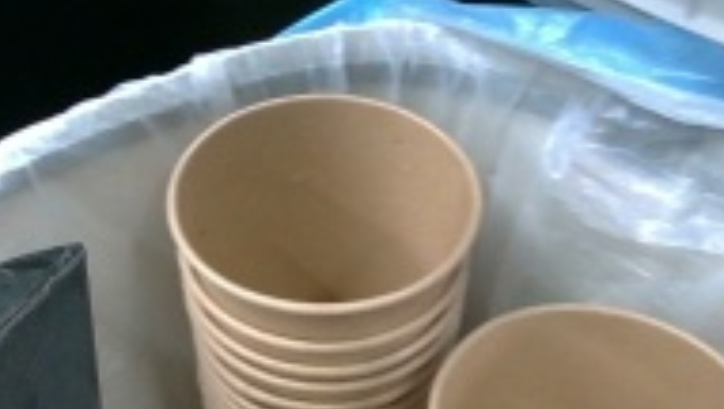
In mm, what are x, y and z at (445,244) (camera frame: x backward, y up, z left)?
(-217, -11, -22)

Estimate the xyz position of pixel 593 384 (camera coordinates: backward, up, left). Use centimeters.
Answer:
(-21.6, -4.8, -6.1)

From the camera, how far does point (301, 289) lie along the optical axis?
246mm

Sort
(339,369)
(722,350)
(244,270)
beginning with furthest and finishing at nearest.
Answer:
(244,270)
(722,350)
(339,369)

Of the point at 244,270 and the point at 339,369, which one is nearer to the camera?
the point at 339,369

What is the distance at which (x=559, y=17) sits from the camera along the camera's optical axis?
214mm

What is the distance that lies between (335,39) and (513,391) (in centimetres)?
11.2

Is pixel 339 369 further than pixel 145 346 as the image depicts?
No

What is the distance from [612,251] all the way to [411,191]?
0.057 metres

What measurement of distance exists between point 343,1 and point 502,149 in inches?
2.89

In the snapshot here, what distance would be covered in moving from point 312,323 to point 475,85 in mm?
101

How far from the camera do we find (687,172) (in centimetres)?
20.7

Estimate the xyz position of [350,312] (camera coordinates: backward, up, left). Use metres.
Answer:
(-0.173, -0.023, 0.002)

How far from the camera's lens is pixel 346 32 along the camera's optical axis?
245 mm

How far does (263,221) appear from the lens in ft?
0.757

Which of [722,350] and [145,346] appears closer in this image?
[722,350]

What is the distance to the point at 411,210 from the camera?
22.6 centimetres

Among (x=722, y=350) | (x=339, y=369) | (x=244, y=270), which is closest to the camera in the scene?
(x=339, y=369)

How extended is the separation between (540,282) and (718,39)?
0.085m

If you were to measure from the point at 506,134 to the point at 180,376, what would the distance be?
126 mm

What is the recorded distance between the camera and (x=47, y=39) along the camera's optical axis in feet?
2.434

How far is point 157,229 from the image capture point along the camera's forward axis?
0.230m

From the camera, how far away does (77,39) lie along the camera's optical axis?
748mm
